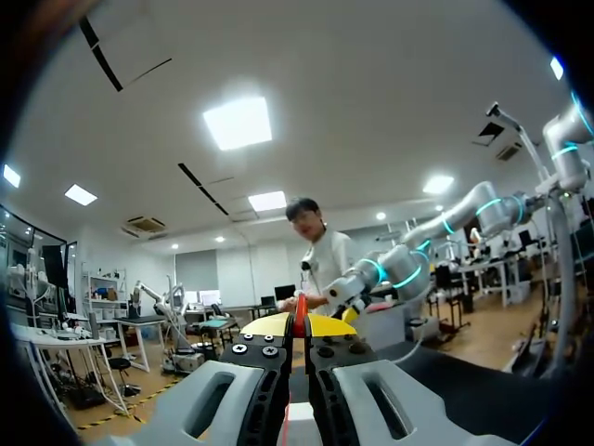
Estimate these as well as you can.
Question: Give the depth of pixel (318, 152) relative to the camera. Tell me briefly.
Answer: Around 2.38 m.

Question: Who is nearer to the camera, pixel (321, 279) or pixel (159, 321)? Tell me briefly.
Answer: Pixel (321, 279) is in front.

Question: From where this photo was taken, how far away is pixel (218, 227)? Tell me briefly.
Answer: Roughly 4.00 m.

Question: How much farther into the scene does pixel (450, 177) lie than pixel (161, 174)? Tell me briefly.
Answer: It's 1.28 m farther away.

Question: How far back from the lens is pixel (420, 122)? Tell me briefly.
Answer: 1.85 m, roughly.

